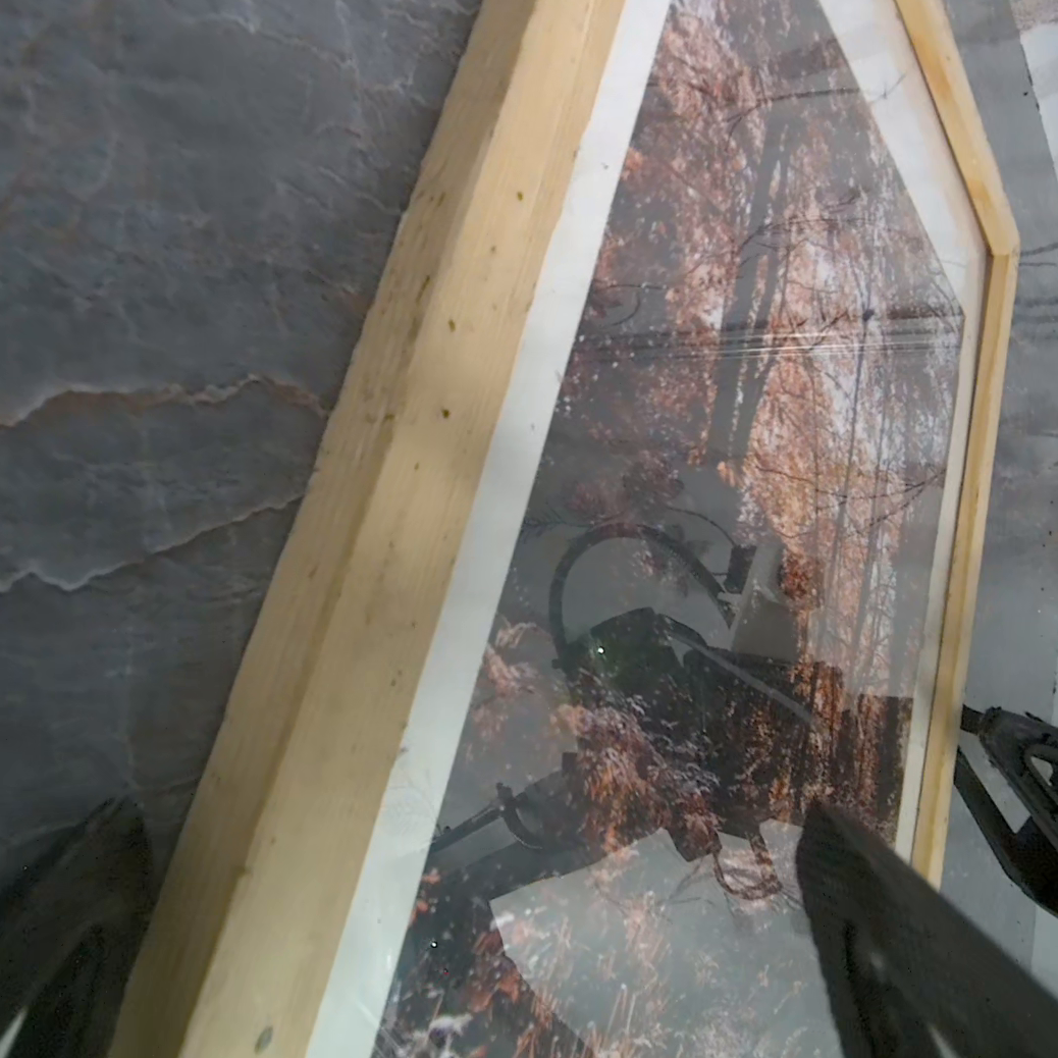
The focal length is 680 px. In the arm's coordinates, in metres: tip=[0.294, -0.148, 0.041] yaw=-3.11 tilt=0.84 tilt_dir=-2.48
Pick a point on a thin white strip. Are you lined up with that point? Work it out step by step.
Thin white strip: at (395, 860)
Spot straight below the gripper: (387, 789)
Error right in the picture ≈ 0.007 m
Error up in the picture ≈ -0.015 m
Picture right, in the arm's axes = (cos(yaw), sin(yaw)) = (cos(-3.11), sin(-3.11)) = (-1.000, -0.032)
Picture up, in the arm's axes = (-sin(yaw), cos(yaw)) = (0.032, -1.000)
Move = error right × picture right + error up × picture up = 0.007 × (-1.000, -0.032) + (-0.015) × (0.032, -1.000) = (-0.007, 0.015) m
Target = tip + move = (0.294, -0.148) + (-0.007, 0.015) = (0.287, -0.133) m
Length of the move = √((-0.007)² + 0.015²) = 0.017 m
Lined up (within 0.02 m)? 0.017 < 0.02, so yes
